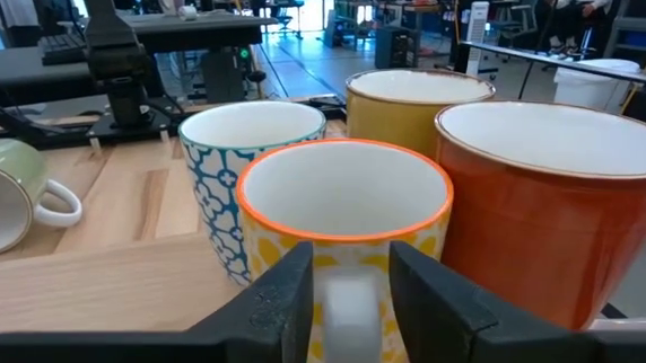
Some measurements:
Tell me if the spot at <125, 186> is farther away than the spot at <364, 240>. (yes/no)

yes

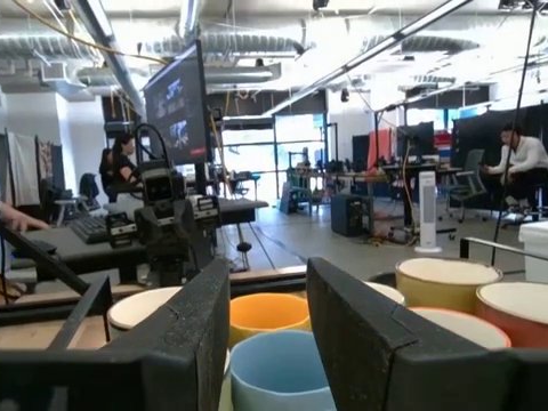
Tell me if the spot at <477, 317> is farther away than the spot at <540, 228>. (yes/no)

no

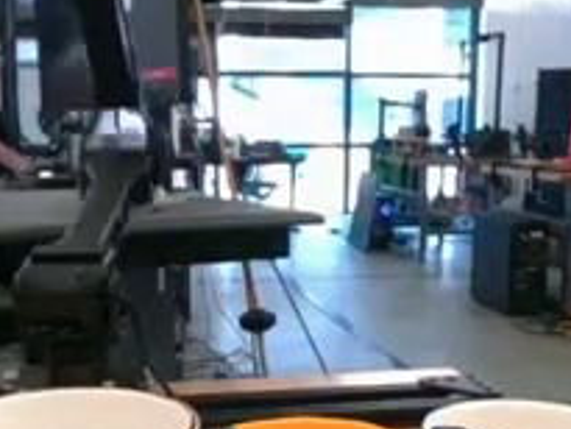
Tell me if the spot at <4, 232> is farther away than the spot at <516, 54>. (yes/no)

no

